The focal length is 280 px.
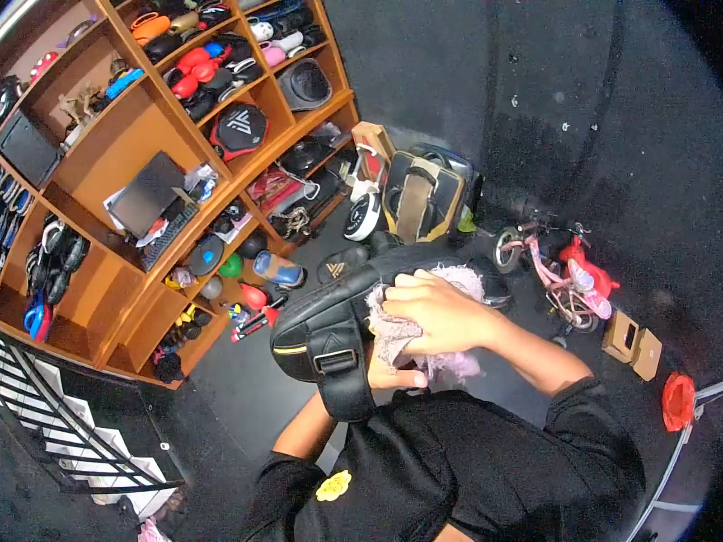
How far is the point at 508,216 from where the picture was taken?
4.951 feet

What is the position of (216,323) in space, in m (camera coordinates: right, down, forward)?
(-1.026, 0.370, 1.771)

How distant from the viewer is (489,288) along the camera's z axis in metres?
1.582

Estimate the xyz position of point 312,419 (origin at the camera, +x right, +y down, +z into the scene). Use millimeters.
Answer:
(-75, 239, 398)

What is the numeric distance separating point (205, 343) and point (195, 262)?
60.3 centimetres

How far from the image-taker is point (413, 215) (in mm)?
1590

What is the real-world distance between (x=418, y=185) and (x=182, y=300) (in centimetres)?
165.4

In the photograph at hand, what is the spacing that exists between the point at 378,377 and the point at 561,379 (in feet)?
0.933

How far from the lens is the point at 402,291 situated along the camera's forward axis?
362 millimetres

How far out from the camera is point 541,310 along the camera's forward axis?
1366 mm

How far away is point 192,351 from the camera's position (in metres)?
1.697

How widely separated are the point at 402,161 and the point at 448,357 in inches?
54.28

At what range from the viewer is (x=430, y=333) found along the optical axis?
12.85 inches

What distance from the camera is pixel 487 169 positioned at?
141.4cm

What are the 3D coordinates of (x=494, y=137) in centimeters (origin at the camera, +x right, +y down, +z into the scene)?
(74.3, -73.3, 127.9)

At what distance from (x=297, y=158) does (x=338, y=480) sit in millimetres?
1887

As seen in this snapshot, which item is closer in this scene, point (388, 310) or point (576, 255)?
point (388, 310)

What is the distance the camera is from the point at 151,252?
1.183m

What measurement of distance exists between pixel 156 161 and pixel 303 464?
5.302ft
